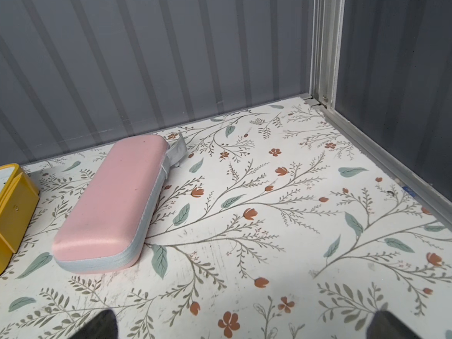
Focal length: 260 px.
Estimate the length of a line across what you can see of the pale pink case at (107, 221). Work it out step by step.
Real size ≈ 16.9 cm
Endpoints: (85, 273), (146, 135)
Size in pixels = √((146 − 85)² + (273 − 135)²) = 151 px
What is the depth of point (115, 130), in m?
0.448
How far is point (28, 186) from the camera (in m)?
0.320
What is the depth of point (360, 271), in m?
0.221
